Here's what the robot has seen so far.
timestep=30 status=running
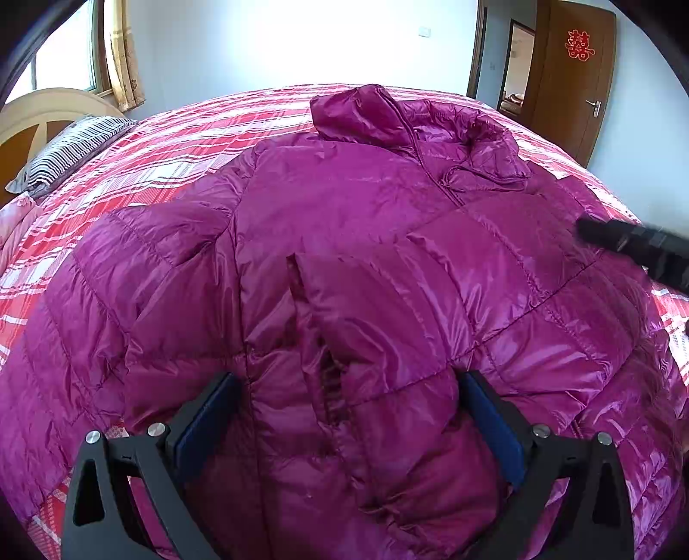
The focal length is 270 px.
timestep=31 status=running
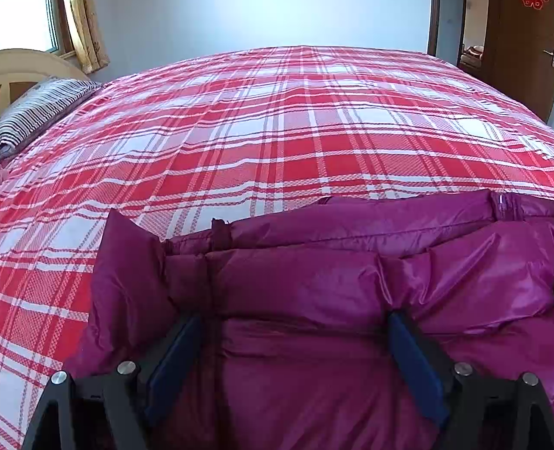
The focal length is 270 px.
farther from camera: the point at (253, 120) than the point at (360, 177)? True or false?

true

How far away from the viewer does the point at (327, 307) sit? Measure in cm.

10.7cm

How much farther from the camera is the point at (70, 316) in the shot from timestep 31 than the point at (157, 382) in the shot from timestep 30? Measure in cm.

5.5cm

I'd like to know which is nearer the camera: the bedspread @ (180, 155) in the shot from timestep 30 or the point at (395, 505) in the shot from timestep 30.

the point at (395, 505) in the shot from timestep 30

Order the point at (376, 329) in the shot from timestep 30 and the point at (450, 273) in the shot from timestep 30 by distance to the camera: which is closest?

the point at (376, 329) in the shot from timestep 30

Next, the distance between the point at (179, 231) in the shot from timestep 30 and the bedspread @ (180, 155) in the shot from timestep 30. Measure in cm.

27.8cm

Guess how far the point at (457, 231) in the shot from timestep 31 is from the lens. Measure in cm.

11.3cm

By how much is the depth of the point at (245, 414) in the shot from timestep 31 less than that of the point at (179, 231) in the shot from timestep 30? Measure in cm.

3.7cm

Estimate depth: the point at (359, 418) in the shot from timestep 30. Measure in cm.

7.7cm

